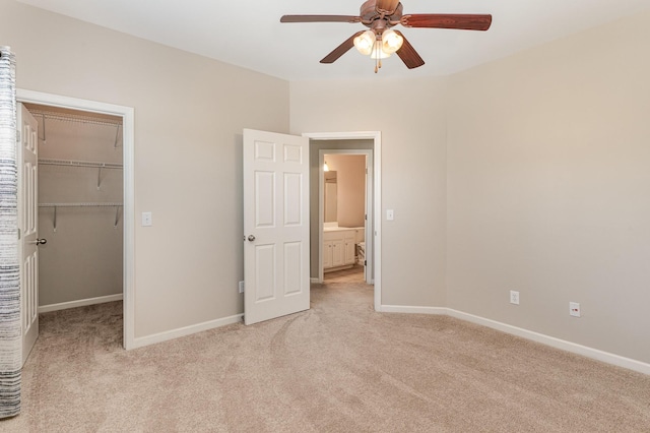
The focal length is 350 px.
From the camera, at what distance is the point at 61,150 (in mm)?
4152

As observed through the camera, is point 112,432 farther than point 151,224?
No

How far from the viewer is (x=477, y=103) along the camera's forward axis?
3508mm

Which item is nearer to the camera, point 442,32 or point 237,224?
point 442,32

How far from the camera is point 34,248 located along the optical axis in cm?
304

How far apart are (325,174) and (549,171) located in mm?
4395

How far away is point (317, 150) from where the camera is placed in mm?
5258

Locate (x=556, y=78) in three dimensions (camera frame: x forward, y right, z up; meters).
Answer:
(2.94, 1.96, 1.17)

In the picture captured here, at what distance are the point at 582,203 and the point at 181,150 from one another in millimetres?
3466

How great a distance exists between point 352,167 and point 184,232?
439 cm

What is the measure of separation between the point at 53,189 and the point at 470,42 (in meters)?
4.80

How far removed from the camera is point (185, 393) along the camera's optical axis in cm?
221

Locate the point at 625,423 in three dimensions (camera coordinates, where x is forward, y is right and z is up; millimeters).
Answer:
(1920, 1663, -1145)

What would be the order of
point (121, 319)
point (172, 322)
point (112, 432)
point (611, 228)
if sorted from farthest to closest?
point (121, 319) → point (172, 322) → point (611, 228) → point (112, 432)

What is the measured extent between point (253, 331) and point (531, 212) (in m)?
2.79

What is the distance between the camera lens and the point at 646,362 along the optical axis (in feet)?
8.20

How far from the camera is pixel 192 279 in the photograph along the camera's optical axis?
3.28 meters

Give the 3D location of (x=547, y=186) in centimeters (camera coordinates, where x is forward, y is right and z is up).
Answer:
(302, 194, 26)

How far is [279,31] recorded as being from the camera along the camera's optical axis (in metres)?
2.82

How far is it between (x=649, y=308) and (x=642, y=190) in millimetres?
851

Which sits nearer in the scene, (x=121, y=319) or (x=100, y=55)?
(x=100, y=55)

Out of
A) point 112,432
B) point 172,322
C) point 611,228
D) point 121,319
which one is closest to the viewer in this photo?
point 112,432

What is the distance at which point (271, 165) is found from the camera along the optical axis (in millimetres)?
3604
